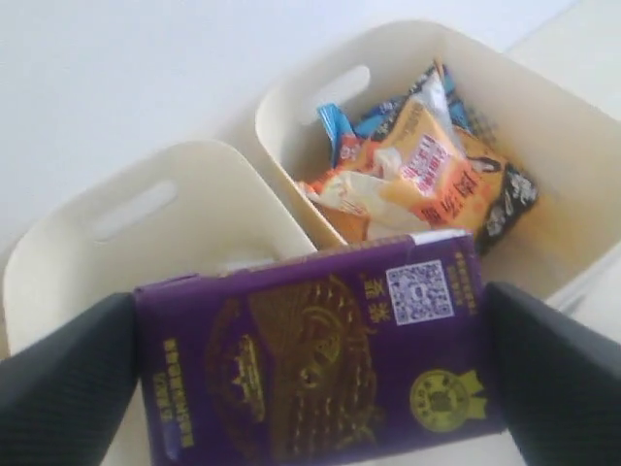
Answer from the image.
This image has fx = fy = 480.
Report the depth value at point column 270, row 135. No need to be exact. ~365 millimeters.
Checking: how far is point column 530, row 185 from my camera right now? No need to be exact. ~368 millimeters.
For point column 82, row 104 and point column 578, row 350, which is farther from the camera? Point column 82, row 104.
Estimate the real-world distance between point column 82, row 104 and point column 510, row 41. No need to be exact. ~461 millimeters.
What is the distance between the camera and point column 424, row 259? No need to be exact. ~106 millimeters.
